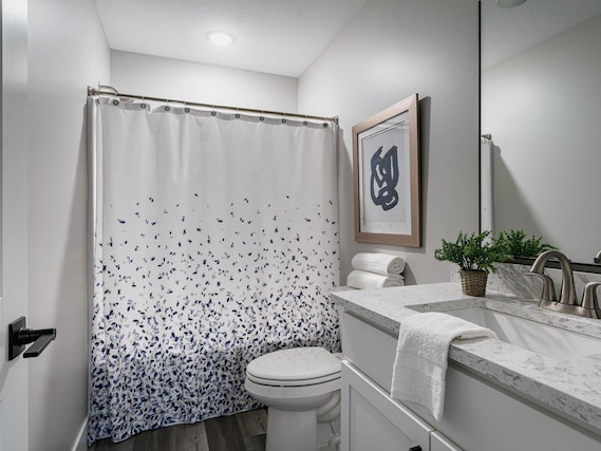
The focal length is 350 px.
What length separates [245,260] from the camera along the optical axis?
2182 mm

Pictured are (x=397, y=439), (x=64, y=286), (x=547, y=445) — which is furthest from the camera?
(x=64, y=286)

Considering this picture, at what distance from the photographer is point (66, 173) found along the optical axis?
1577 mm

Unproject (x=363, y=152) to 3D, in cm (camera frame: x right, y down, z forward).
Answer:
(39, -45, 212)

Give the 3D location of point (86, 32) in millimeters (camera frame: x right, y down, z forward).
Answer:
(-1162, -1049, 1892)

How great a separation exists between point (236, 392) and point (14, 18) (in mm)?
2079

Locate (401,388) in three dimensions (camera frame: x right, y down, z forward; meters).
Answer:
(0.24, 0.38, 0.80)

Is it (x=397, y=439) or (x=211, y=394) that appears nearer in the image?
(x=397, y=439)

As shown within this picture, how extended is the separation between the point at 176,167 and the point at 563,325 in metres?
1.94

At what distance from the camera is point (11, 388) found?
705mm

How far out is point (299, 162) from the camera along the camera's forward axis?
2317 mm

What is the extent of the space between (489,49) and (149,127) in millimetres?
1754

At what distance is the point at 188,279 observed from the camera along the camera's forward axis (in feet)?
6.77

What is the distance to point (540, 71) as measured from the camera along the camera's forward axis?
3.66 ft

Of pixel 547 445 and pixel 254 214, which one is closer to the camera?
pixel 547 445

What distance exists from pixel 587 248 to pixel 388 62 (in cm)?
134

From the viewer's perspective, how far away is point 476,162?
133cm

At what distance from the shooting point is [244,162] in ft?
7.22

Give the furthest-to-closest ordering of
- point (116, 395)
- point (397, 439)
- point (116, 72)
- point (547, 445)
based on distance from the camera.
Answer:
point (116, 72), point (116, 395), point (397, 439), point (547, 445)

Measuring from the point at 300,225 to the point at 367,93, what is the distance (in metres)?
0.92

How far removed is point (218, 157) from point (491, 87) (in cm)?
151

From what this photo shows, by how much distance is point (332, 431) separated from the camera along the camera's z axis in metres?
1.96
